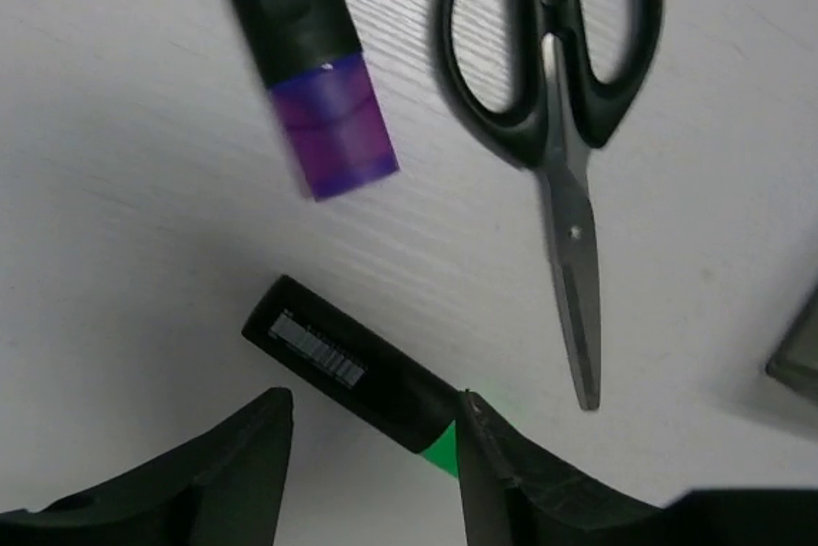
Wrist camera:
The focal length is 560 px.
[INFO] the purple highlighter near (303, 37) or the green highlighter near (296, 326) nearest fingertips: green highlighter
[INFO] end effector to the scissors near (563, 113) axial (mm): 74
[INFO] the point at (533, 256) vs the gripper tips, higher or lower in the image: higher
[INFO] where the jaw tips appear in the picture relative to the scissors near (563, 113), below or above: below
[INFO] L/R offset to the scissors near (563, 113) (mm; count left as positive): -55
